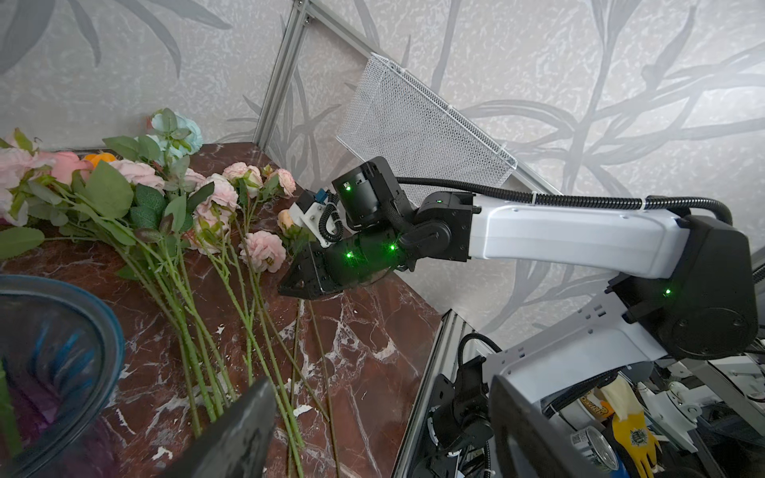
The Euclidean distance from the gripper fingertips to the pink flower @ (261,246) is forty-four centimetres.
